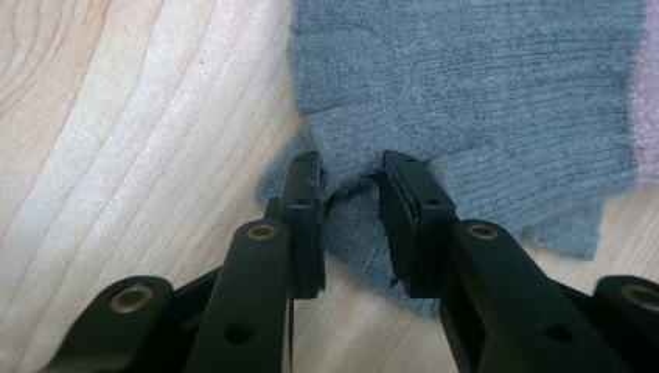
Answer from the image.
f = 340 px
the depth at the grey glove at pixel <484, 94>? Close to 4.0 in.
Tell me if the point at <151, 261> is beyond 2.6 in from the camera. Yes or no? Yes
Need depth of the point at <577, 215> from the camera. Close to 4.2 in.
Depth estimate for the point at <336, 104>, please. That's 3.8 in.
How big is the depth gap between the point at <149, 263> and the point at <411, 202>? The gap is 1.3 in.
Work out how far the point at <103, 100> is from the camera's viewpoint. Maybe 4.4 in.
How far away from the viewer does the point at <177, 125> sit? The depth is 4.5 in.
